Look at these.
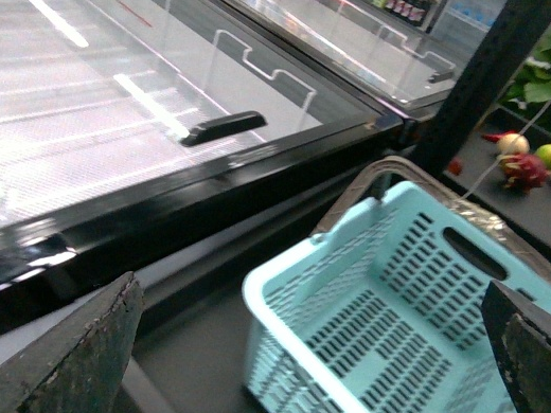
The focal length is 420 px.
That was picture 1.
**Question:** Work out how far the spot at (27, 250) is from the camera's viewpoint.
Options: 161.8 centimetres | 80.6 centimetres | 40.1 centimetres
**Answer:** 40.1 centimetres

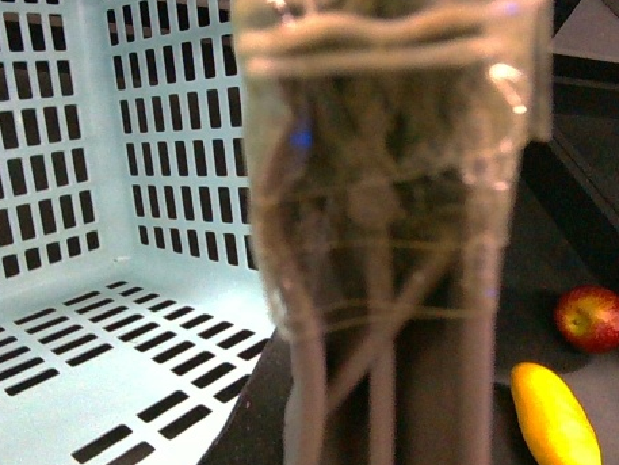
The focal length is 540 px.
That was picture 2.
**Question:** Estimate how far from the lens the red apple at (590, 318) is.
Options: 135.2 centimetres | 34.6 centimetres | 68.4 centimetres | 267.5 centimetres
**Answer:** 68.4 centimetres

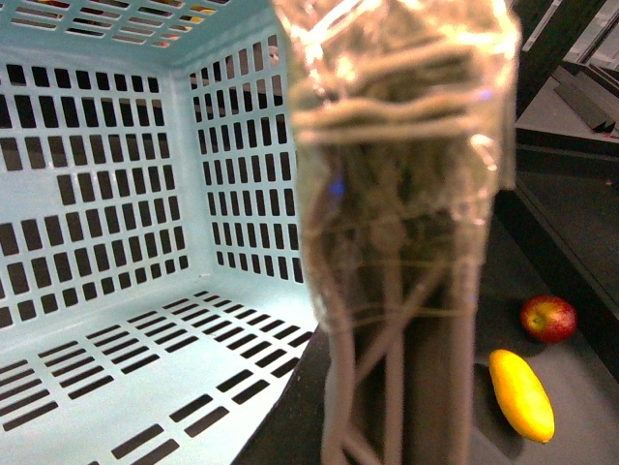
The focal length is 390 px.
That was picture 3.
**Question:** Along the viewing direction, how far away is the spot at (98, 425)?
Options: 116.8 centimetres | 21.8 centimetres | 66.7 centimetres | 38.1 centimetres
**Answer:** 21.8 centimetres

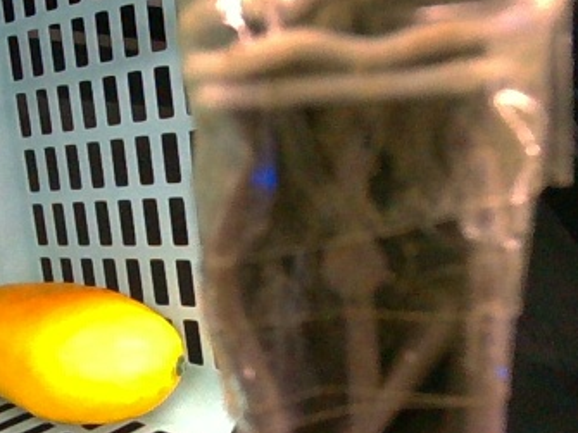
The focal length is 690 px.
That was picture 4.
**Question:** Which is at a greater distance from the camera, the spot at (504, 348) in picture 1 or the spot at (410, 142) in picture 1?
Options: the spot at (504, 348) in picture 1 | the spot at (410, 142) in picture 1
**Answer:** the spot at (410, 142) in picture 1

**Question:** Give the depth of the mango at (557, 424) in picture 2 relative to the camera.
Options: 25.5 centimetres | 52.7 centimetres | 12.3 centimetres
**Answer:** 52.7 centimetres

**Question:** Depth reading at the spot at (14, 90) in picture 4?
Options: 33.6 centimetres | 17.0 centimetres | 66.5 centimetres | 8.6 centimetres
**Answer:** 33.6 centimetres

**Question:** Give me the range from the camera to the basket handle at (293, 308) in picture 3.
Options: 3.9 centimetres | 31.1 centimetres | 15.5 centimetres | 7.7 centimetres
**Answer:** 31.1 centimetres

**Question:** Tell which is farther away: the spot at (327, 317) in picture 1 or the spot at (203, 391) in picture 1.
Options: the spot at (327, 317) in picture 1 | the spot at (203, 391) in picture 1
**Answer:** the spot at (327, 317) in picture 1

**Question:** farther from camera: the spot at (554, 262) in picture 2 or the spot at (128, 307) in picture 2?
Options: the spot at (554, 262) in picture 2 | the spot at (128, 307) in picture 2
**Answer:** the spot at (554, 262) in picture 2

